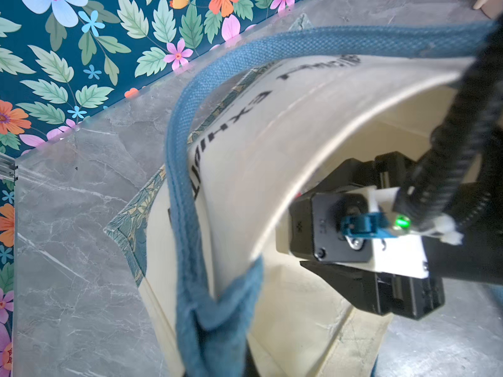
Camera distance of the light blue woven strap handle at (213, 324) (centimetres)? Roughly 6.8 cm
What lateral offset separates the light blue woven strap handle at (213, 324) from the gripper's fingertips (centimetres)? 0.4 cm left
